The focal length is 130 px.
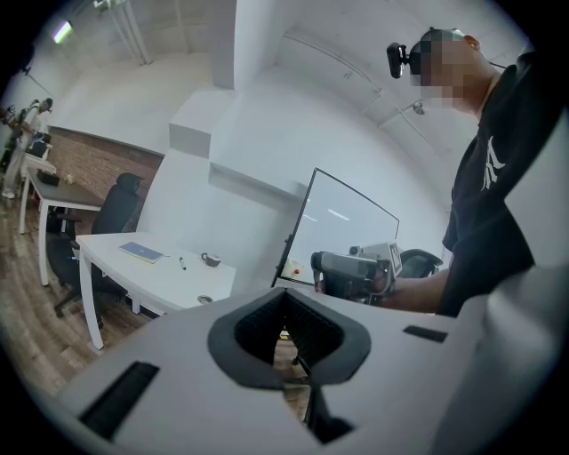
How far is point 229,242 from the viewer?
1132 mm

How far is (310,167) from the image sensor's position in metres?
1.19

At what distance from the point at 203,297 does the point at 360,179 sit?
1706 mm

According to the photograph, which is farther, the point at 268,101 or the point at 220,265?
the point at 268,101

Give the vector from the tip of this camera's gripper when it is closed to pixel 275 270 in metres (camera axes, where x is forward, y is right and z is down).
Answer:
(1.123, -0.087, 0.392)

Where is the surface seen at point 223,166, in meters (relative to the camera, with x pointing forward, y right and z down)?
(1.002, -0.494, -0.475)

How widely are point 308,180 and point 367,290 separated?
3.682 ft

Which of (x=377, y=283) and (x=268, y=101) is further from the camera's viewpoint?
(x=268, y=101)

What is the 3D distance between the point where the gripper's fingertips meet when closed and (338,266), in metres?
0.09

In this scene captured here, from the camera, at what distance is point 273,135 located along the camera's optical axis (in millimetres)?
1109

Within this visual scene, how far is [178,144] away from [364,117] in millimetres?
2311

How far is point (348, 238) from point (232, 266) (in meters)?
1.05

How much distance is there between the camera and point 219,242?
111.4 cm

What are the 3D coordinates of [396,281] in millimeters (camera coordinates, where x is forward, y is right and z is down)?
(185, 202, 102)

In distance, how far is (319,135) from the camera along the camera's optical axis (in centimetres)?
124.0

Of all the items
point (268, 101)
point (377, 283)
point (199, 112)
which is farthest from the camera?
point (268, 101)

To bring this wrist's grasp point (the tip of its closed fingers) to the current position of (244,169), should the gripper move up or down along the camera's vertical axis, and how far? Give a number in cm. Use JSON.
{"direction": "up", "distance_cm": 50.5}

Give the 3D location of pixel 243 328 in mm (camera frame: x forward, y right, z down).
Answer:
(64, -23, 61)

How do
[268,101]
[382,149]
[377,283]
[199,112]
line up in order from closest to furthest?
[377,283]
[199,112]
[268,101]
[382,149]

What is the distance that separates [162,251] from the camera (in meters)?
0.67

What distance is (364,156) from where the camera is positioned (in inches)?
55.24

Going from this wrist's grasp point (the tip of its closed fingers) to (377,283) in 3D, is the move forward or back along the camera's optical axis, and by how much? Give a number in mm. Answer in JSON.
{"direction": "forward", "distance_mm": 66}

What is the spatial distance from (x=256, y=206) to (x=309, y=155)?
2.322 feet

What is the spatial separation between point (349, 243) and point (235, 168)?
1165 millimetres

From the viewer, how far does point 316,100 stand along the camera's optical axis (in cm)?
125.6

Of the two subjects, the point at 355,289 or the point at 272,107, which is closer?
the point at 355,289

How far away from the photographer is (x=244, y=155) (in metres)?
1.04
